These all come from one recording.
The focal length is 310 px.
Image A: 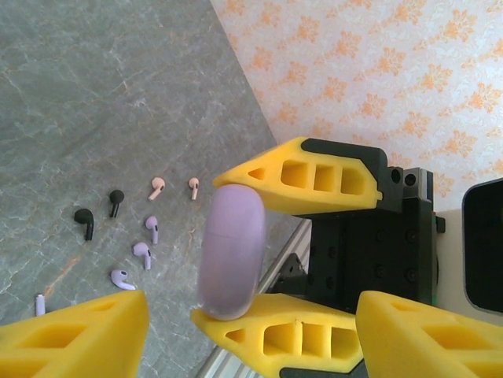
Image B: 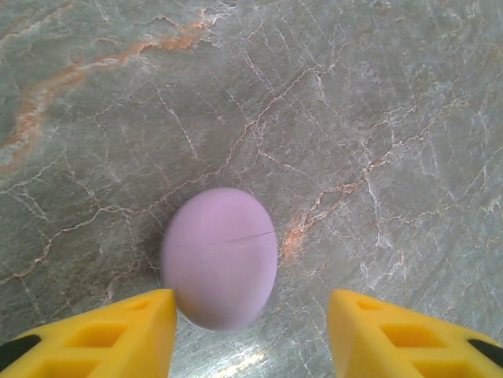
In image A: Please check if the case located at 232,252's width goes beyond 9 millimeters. yes
